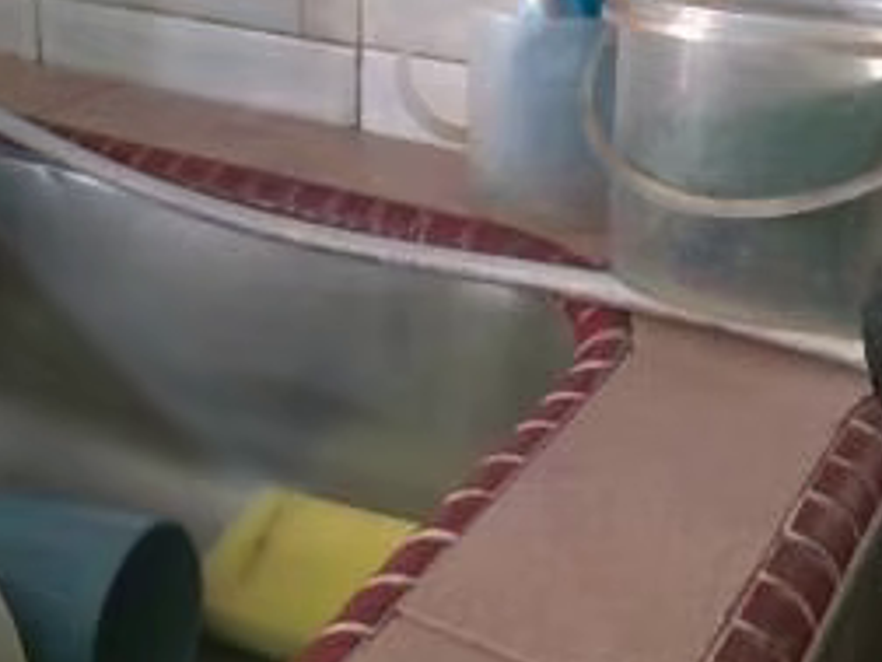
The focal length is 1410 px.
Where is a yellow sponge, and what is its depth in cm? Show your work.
Location: (288, 565)
Edges: (220, 640), (342, 505)
Span in the image = √((342 − 220)² + (640 − 505)²) = 182 px
Actual span ≈ 6.7 cm
Distance from the camera = focal length × actual span / span in the image = 1410 × 6.7 / 182 = 51.9 cm
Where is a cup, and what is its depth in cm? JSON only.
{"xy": [96, 583], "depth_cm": 45.7}
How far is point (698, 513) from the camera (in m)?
0.34
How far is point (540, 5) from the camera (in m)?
0.47
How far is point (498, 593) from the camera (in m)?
0.31
